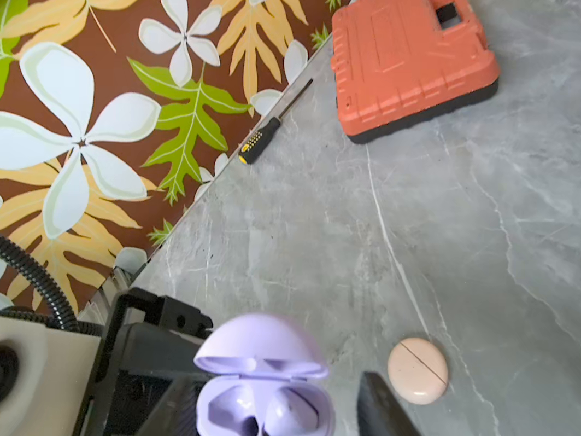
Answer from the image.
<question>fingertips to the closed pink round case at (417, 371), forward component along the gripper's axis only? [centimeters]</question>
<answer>15.5 centimeters.</answer>
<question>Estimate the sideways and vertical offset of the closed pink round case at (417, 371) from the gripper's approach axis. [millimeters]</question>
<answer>Right: 126 millimeters; down: 185 millimeters.</answer>
